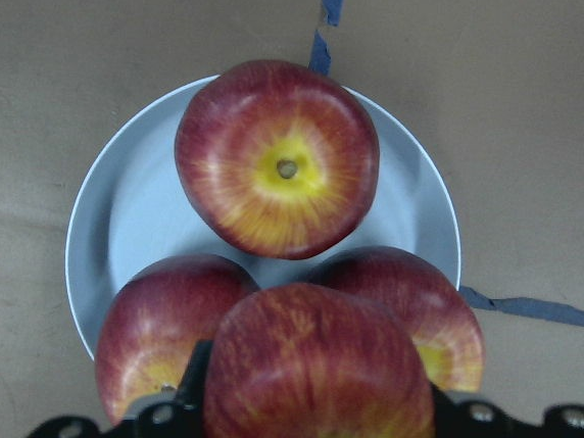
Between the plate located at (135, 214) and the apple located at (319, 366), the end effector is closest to the apple.
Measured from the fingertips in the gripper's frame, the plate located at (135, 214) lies 7.2 cm left, 4.1 cm up and 7.1 cm forward.
